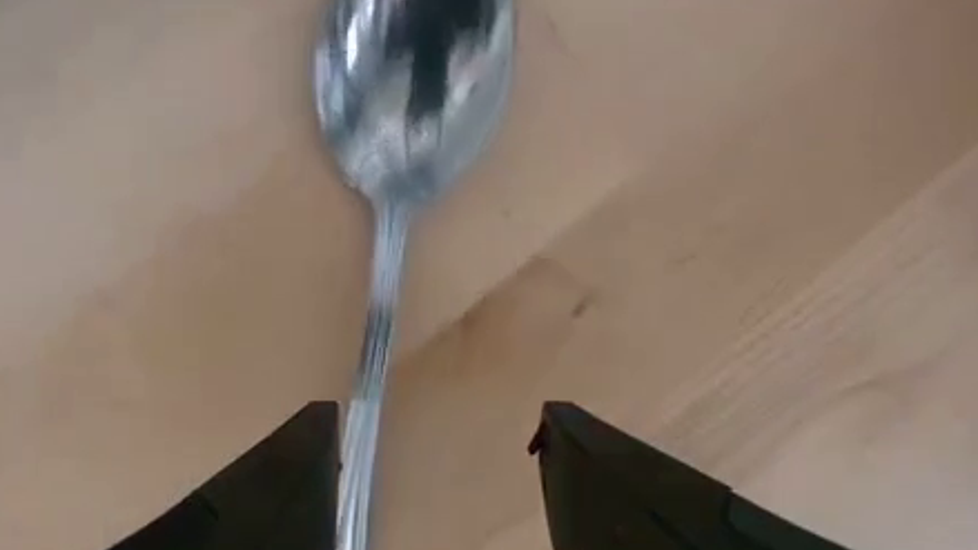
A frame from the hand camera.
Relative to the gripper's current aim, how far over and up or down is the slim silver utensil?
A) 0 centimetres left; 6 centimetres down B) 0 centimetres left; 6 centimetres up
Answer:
B
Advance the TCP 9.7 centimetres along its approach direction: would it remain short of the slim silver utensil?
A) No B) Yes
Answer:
A
